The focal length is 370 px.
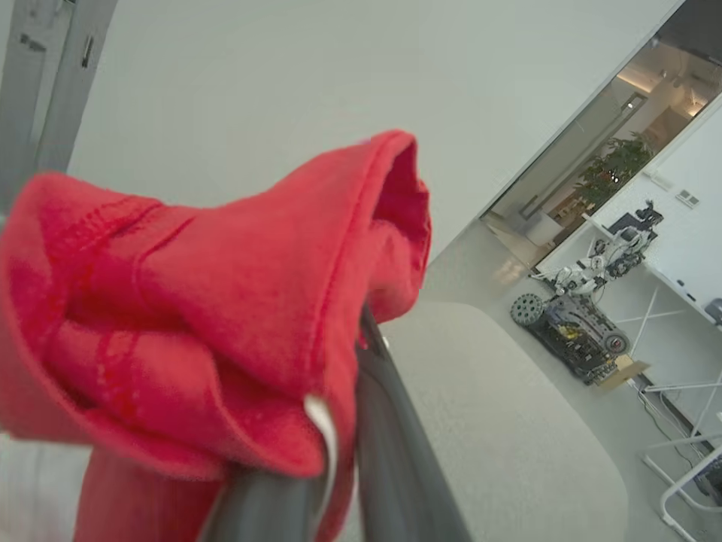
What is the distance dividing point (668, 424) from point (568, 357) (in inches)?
48.89

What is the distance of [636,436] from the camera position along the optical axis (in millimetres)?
2188

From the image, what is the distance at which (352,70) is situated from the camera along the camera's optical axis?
53.1 cm

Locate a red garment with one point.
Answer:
[202,316]

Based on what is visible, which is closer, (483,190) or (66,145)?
(66,145)

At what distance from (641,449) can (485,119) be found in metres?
2.256

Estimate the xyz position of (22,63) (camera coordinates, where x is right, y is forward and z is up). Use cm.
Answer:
(-34.7, 33.2, 21.4)

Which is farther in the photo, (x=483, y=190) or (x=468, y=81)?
(x=483, y=190)

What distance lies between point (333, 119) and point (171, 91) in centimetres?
24.2

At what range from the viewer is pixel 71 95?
375 millimetres

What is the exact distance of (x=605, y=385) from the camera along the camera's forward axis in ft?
7.784

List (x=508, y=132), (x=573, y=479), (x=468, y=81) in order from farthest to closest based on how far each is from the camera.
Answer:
1. (x=508, y=132)
2. (x=468, y=81)
3. (x=573, y=479)

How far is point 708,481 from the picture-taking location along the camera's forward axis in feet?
6.921

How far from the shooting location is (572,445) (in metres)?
0.649

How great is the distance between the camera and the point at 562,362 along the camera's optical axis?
2.287 meters

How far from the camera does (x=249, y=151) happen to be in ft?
1.787

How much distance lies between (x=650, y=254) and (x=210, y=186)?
324.2 cm

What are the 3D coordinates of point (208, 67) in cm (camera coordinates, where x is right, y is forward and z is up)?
(-18.5, 42.9, 24.8)
